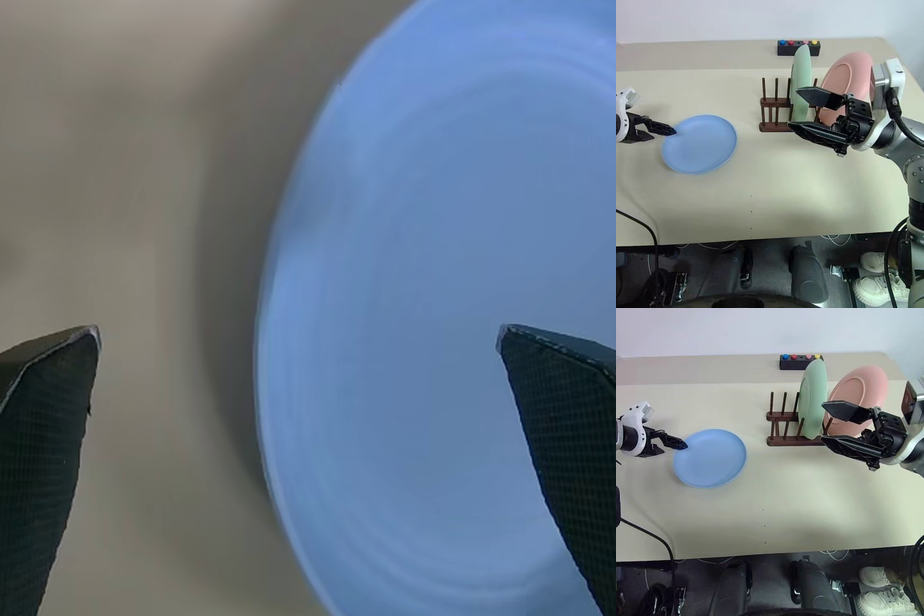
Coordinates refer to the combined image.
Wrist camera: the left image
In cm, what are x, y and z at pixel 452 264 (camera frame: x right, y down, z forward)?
(3.8, -1.2, 15.9)

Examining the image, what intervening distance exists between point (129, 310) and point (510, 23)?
12.7 centimetres

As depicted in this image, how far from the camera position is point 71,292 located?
0.380ft

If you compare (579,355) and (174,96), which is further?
(174,96)

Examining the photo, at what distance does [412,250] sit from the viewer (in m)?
0.15

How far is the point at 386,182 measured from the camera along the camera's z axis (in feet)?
0.48

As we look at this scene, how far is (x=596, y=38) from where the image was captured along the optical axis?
6.87 inches

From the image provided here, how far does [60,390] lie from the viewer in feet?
0.27

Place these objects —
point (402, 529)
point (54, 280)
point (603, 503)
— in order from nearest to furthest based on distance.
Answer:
point (603, 503) < point (54, 280) < point (402, 529)

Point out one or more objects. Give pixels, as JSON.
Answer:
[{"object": "blue plate", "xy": [481, 309]}]

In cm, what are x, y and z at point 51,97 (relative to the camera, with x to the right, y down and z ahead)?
(-5.3, -4.3, 11.2)

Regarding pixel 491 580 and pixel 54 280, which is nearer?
pixel 54 280

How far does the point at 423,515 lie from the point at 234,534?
2.24 inches

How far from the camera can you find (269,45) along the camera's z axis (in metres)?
0.13

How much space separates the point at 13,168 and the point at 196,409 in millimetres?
64

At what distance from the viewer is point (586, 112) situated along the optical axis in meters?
0.18

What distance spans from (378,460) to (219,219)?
0.08 meters

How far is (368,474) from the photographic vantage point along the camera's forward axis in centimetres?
15.3
